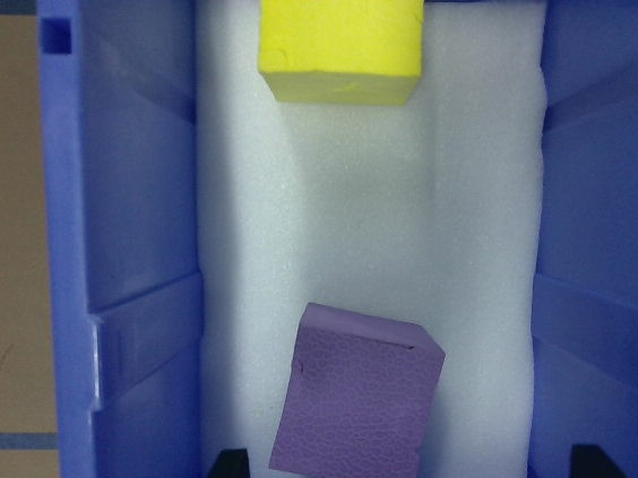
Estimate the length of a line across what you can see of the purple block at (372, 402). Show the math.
Actual size: about 5.8 cm
Opposite edges: (288, 384), (429, 415)
Apparent size = sqrt((429 - 288)^2 + (415 - 384)^2) = 144 px
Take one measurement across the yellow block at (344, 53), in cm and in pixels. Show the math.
Actual size: about 6.2 cm
Opposite edges: (258, 53), (422, 53)
Apparent size = 422 - 258 = 164 px
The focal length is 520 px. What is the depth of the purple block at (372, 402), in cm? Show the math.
Distance = focal length * actual size / apparent size = 520 * 5.8 / 144 = 20.9 cm
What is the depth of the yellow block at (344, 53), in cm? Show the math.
Distance = focal length * actual size / apparent size = 520 * 6.2 / 164 = 19.7 cm
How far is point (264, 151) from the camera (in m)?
0.256
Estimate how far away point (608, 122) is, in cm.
20.5
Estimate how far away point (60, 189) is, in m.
0.155
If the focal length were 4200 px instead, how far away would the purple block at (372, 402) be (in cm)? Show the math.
Distance = focal length * actual size / apparent size = 4200 * 5.8 / 144 = 169.2 cm
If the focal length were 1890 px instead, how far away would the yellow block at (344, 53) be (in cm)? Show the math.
Distance = focal length * actual size / apparent size = 1890 * 6.2 / 164 = 71.5 cm
